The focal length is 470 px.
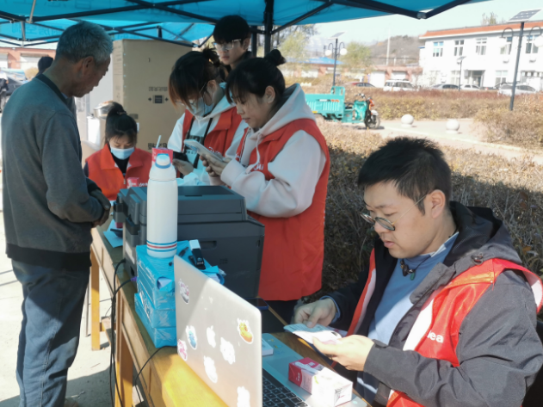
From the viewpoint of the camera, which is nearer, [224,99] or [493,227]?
[493,227]

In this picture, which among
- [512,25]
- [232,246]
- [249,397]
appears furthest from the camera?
[512,25]

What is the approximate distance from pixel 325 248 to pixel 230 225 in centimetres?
211

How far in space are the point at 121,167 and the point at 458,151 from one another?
4443 millimetres

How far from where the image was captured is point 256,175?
73.5 inches

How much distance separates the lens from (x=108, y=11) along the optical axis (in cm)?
437

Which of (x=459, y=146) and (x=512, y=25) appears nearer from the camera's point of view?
(x=459, y=146)

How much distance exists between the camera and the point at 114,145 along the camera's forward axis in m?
3.23

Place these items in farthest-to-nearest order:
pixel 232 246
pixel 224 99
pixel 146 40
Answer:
pixel 146 40, pixel 224 99, pixel 232 246

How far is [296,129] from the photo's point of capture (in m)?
1.88

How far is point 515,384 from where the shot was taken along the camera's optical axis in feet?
3.30

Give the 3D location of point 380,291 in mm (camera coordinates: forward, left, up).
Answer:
(1516, -348, -280)

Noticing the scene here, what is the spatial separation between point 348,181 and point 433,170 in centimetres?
292

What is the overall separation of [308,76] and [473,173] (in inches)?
1786

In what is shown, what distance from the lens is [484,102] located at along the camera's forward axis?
21.5 metres

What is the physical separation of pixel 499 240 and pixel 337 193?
255 centimetres

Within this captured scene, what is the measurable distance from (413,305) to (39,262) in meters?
1.47

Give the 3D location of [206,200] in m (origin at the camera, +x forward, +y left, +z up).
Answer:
(1.54, 0.21, 0.01)

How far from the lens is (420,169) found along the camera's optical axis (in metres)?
1.32

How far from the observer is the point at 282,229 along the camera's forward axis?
196 centimetres

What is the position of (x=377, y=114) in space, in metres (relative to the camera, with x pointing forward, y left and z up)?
(16.31, -3.63, 3.04)

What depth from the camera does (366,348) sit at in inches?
45.2
